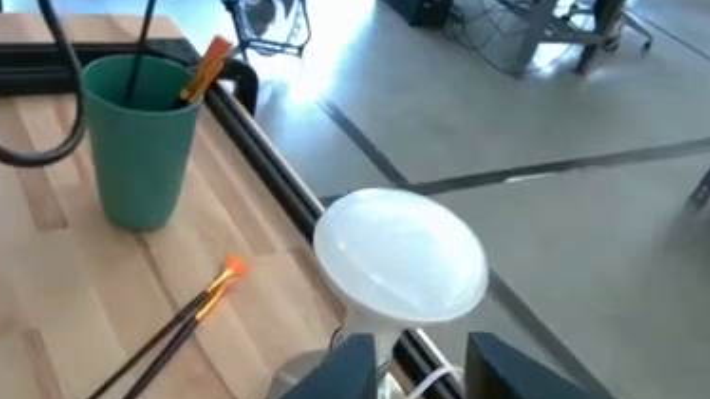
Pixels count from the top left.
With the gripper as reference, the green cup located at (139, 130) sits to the left.
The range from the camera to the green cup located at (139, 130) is 0.445 m.
